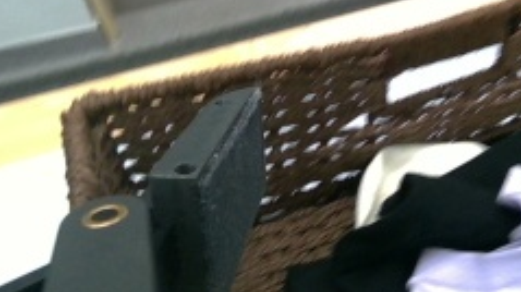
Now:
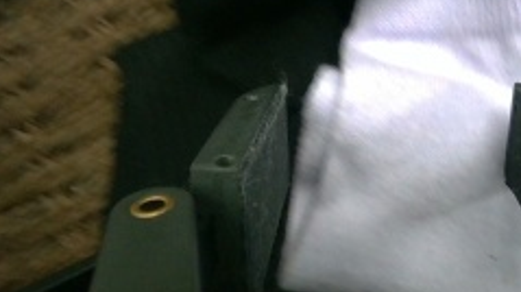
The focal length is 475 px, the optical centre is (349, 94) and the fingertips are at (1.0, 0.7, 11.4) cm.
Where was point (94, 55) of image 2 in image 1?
[272, 270]
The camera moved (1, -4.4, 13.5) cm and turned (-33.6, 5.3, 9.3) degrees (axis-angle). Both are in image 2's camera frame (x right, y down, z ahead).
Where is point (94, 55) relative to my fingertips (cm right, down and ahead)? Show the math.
Match in image 1: (272, 270)
Lens distortion: small
Without the rotation = (272, 270) rotated by (33.6, -5.3, -9.3) degrees = (236, -3)
Shift in x = 236 - 94 = 142 px
Pixels from centre = 236 - 349 = -113 px
Depth = (focal length * move right - pixels from centre * move ahead) / shift = (475 * 1 - (-113) * 13.5) / 142 = (475 - (-1525.5)) / 142 = 2000.5 / 142 = 14.1 cm
Right of the camera = (x - centre x) * depth / focal length = (94 - 349) * 14.1 / 475 = -7.6 cm
Down from the camera = (y - centre y) * depth / focal length = (55 - 94) * 14.1 / 475 = -1.2 cm
From the fingertips = (right, down, depth) - fingertips = (-7.6, -1.2, 14.1) - (1.0, 0.7, 11.4) = (-8.6, -1.9, 2.7) cm
If I closed now, would that point be between the fingertips? no
